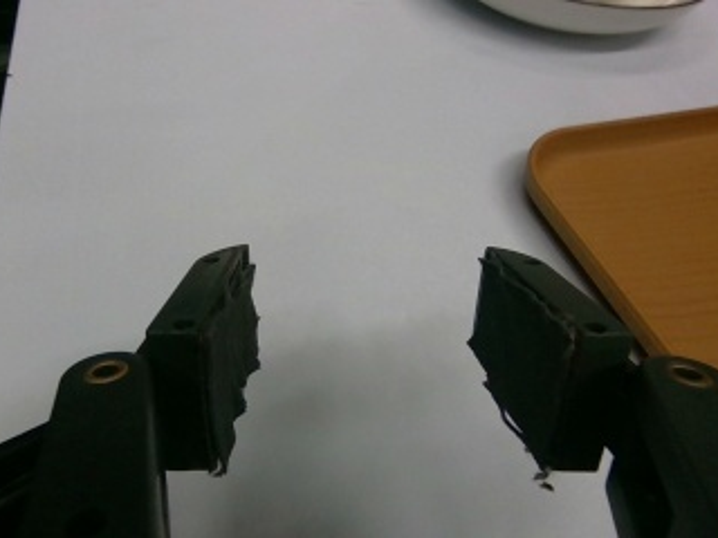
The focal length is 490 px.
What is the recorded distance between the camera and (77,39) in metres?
0.252

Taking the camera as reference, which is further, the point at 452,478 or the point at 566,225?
the point at 566,225

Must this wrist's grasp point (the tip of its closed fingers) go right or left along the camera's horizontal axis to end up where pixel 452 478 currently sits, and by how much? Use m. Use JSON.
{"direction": "right", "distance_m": 0.025}

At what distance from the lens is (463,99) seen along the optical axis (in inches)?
10.05

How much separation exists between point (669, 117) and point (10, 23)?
1.434 meters

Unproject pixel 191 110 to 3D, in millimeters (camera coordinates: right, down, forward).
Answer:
(-79, -75, 225)

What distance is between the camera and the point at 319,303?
16.8 centimetres

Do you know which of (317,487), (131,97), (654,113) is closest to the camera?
(317,487)

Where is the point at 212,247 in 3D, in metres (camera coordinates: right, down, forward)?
(-0.055, -0.008, 0.177)

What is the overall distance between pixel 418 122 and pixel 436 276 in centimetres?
9.4

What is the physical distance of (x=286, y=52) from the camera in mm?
265

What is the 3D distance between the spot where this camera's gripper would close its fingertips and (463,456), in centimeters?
6.1

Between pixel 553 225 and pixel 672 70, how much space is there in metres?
0.178

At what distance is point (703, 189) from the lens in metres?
0.228

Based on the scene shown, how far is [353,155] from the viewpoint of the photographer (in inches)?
8.59

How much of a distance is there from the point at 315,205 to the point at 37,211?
0.354ft

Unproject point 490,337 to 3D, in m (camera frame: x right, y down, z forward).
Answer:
(0.026, 0.014, 0.101)

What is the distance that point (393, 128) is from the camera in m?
0.234

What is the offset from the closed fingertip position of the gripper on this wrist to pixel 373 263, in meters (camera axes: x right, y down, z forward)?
(0.004, -0.010, 0.068)

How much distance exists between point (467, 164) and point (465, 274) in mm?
64

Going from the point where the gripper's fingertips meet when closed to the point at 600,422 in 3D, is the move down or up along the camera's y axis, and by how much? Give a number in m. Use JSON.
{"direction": "down", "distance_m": 0.017}

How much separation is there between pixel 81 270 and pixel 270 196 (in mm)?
76

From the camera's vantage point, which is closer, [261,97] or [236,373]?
[236,373]

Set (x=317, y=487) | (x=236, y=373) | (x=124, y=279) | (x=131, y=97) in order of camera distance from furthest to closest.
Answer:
(x=131, y=97) > (x=124, y=279) > (x=317, y=487) > (x=236, y=373)

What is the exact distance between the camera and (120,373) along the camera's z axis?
0.224ft

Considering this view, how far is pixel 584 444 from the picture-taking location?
0.265 ft
